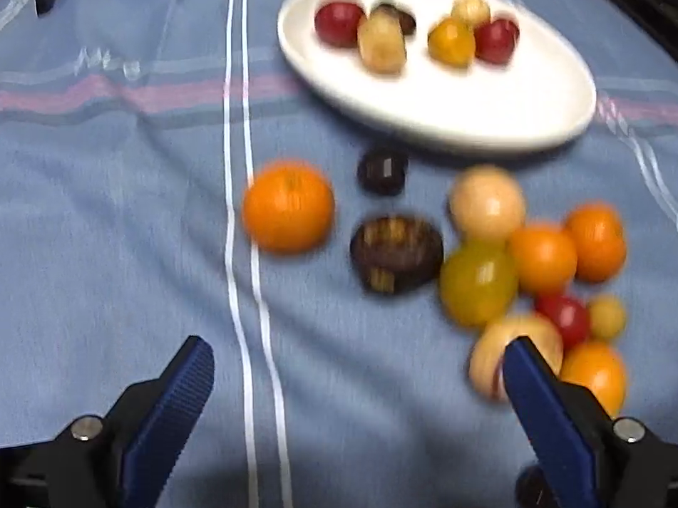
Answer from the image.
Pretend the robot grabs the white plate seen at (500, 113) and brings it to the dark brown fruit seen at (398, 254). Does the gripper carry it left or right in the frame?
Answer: Left
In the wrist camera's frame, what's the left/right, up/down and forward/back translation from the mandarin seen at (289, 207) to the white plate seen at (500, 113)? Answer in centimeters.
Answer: 13.9 centimetres right, 7.5 centimetres up, 11.0 centimetres forward
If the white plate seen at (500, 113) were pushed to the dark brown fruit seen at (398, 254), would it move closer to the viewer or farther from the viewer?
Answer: Closer
